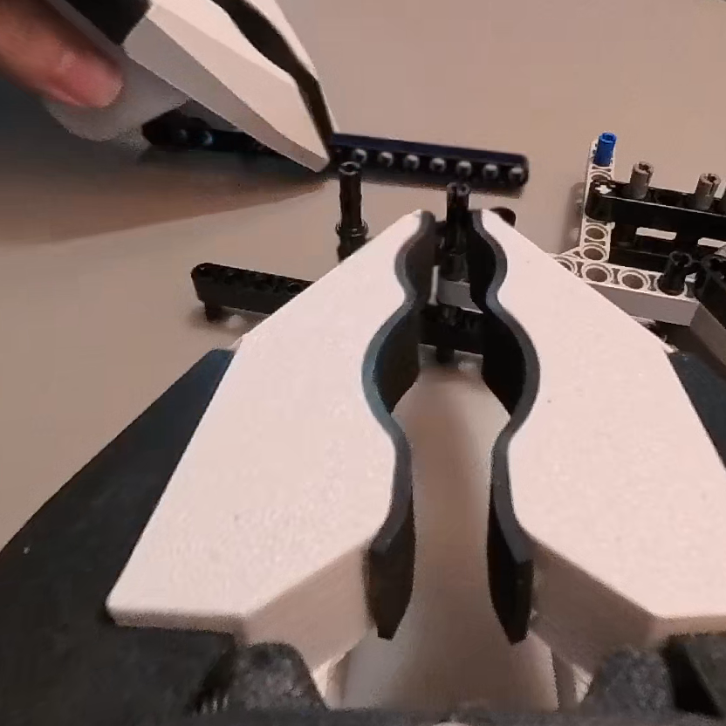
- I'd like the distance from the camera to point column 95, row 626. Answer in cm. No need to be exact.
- 7 cm
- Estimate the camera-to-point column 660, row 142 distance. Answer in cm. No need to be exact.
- 21 cm
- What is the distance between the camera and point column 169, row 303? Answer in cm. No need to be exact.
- 20 cm
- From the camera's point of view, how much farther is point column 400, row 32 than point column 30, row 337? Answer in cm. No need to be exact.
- 4 cm
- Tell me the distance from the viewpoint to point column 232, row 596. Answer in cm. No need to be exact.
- 7 cm
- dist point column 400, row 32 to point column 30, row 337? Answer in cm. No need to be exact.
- 16 cm
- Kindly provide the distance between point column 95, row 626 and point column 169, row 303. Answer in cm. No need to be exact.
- 14 cm
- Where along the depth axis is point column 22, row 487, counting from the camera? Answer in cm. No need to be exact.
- 18 cm
